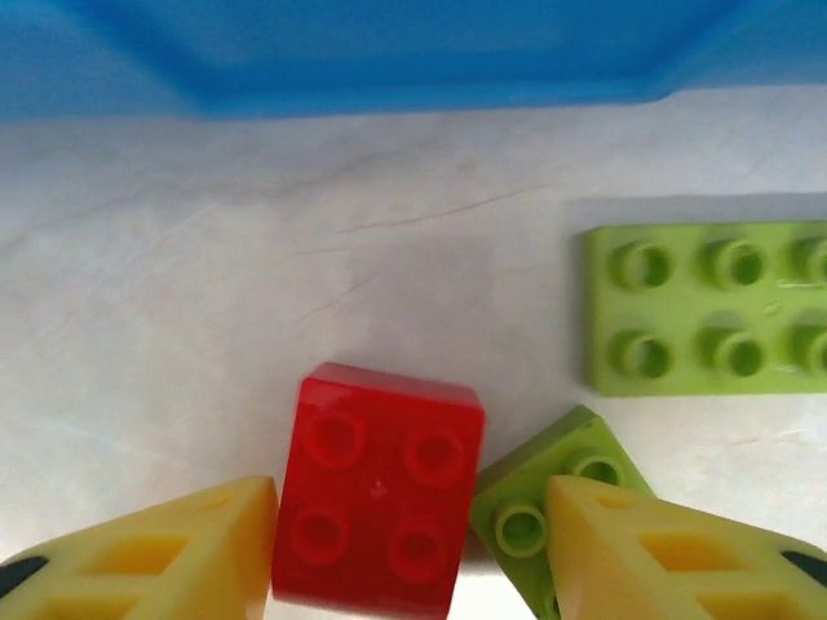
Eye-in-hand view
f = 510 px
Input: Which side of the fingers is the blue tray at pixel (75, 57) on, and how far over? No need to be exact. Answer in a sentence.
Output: The lateral move that lines the hand up with the blue tray at pixel (75, 57) is 41 mm left.
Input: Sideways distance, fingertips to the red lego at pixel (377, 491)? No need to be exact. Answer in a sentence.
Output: The lateral move that lines the hand up with the red lego at pixel (377, 491) is 5 mm left.
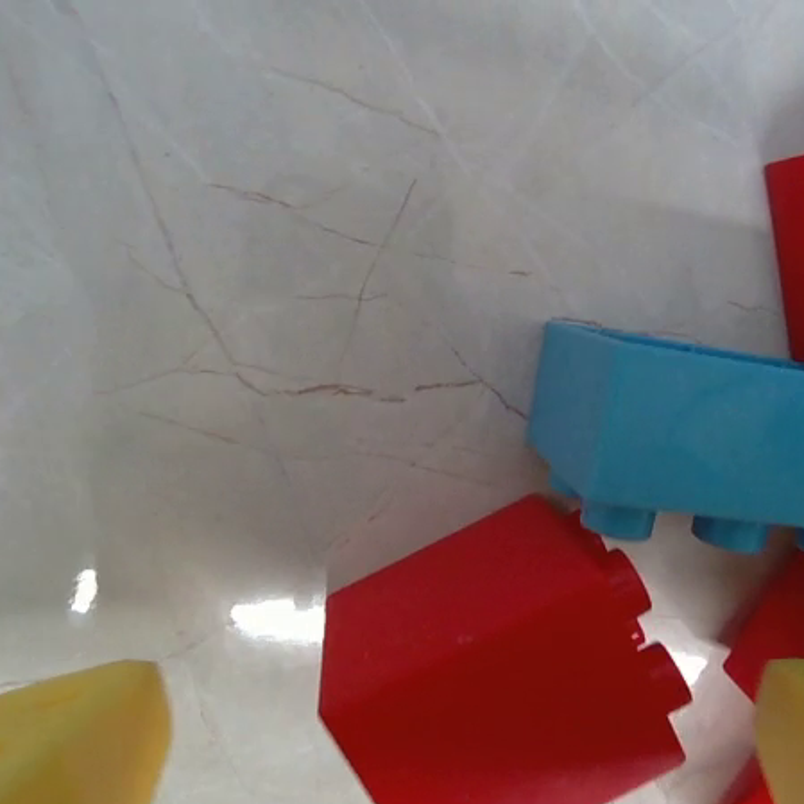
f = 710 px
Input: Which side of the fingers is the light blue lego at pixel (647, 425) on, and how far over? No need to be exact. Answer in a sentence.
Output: The lateral move that lines the hand up with the light blue lego at pixel (647, 425) is 21 mm right.
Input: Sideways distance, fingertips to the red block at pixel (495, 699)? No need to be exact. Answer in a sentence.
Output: The lateral move that lines the hand up with the red block at pixel (495, 699) is 4 mm right.
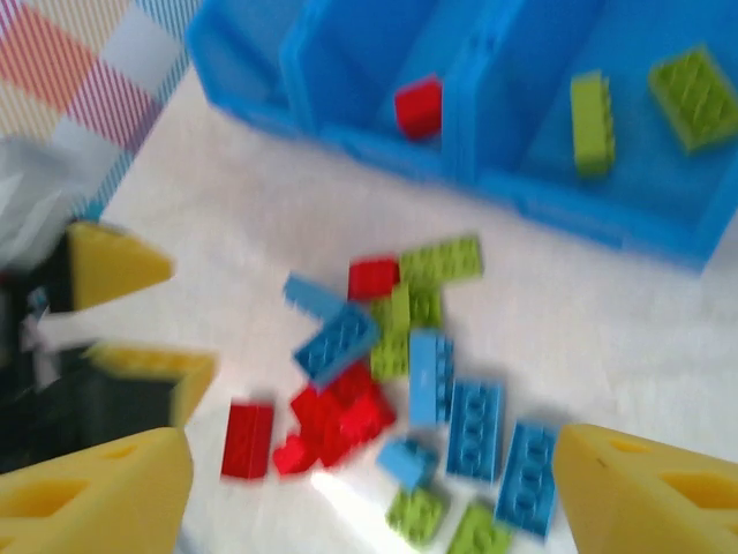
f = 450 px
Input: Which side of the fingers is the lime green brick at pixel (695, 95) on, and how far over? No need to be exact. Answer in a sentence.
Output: The lateral move that lines the hand up with the lime green brick at pixel (695, 95) is 210 mm right.
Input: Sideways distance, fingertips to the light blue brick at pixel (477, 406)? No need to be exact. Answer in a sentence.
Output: The lateral move that lines the hand up with the light blue brick at pixel (477, 406) is 74 mm right.
